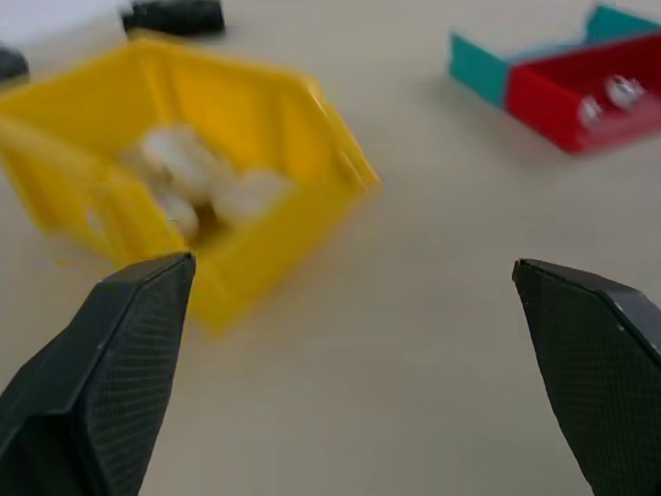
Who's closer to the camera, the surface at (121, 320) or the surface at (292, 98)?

The surface at (121, 320)

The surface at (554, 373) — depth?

8.6 cm

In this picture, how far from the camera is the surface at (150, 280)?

7.8 cm

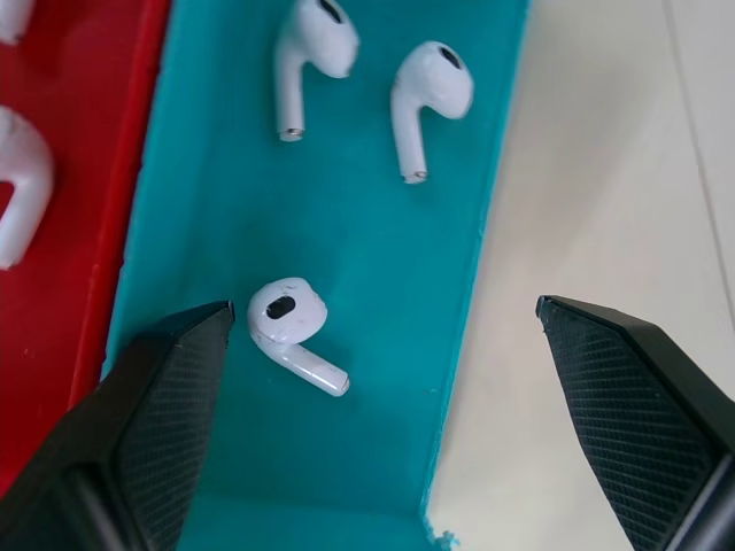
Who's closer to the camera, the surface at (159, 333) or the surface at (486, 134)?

The surface at (159, 333)

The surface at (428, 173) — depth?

14.5 cm

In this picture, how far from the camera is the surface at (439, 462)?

16.2 cm

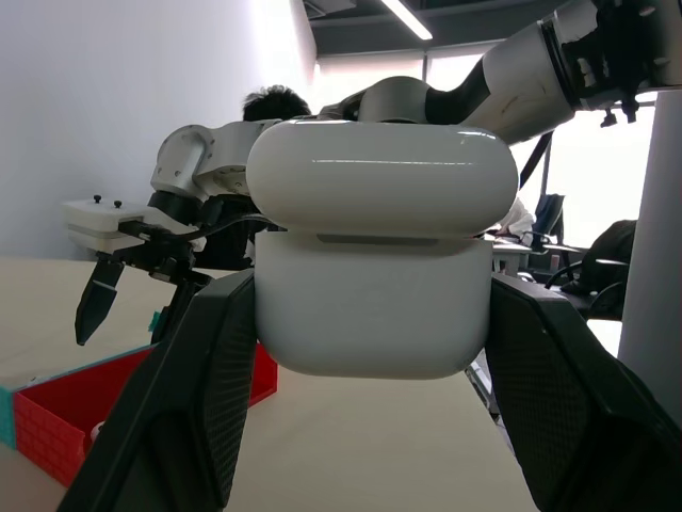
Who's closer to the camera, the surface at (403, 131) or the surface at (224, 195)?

The surface at (403, 131)

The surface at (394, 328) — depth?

8.5 cm

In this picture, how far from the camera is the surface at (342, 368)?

8.8 cm

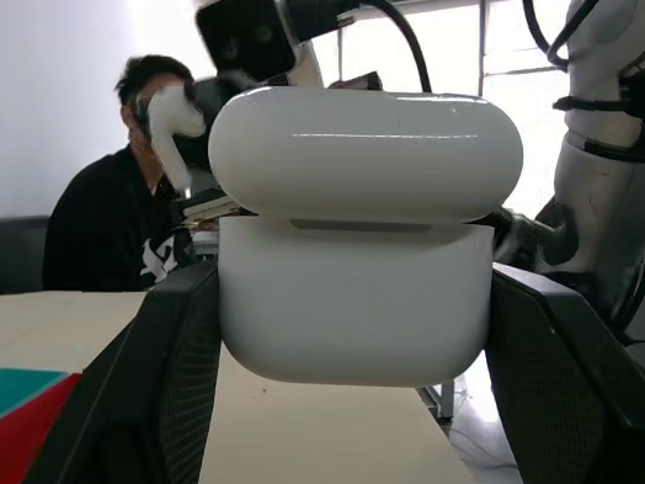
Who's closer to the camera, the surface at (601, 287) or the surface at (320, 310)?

The surface at (320, 310)

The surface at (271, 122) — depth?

7.6 cm

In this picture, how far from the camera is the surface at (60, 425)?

5.9 cm

